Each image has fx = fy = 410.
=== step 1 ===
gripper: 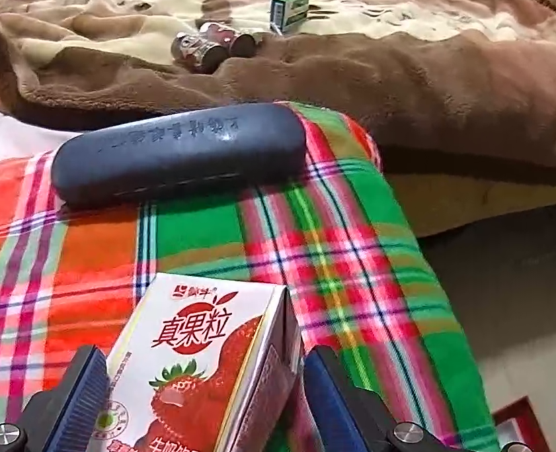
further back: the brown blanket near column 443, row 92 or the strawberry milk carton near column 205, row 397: brown blanket
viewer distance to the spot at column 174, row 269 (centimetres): 18
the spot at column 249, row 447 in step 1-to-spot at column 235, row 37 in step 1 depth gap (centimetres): 44
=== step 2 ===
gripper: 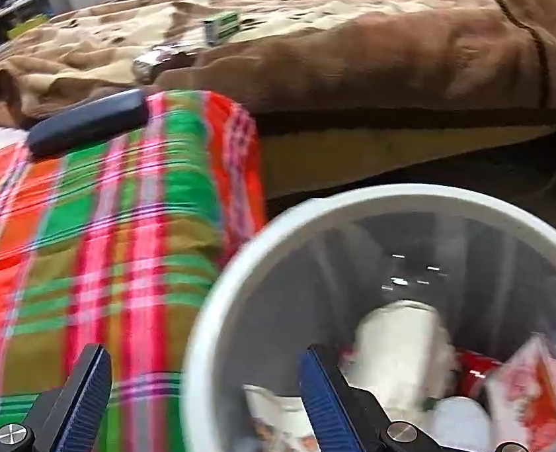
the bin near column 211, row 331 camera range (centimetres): 19
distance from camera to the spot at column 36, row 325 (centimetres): 21
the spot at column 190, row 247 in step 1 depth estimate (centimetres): 19
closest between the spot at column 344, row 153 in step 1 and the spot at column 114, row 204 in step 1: spot at column 114, row 204 in step 1
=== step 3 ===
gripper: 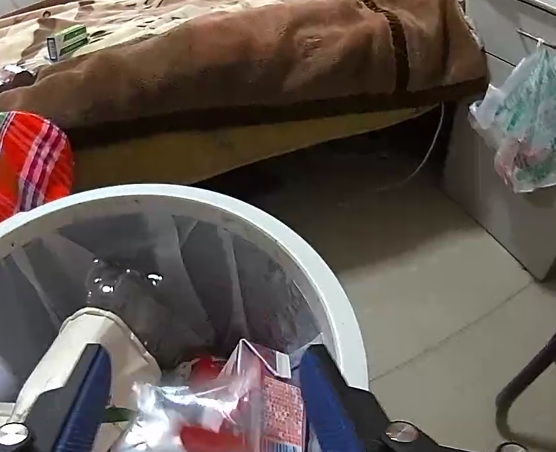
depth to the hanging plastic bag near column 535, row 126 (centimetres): 63
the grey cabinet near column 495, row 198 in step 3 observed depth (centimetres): 85
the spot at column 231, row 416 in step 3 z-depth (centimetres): 16
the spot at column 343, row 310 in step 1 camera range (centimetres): 17
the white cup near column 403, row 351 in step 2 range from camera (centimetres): 19
